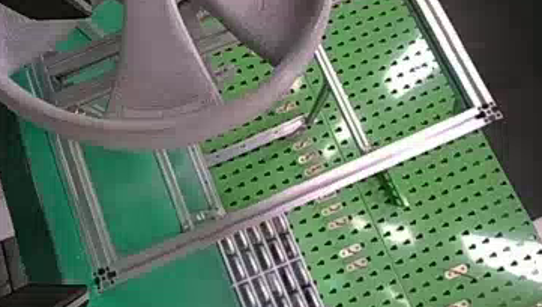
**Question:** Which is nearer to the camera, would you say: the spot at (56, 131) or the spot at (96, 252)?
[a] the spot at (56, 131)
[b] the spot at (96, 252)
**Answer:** a

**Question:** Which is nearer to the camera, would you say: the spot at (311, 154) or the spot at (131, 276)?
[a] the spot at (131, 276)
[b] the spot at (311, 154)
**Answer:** a

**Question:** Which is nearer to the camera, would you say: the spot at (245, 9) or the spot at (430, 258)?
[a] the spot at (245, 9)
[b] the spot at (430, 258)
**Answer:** a

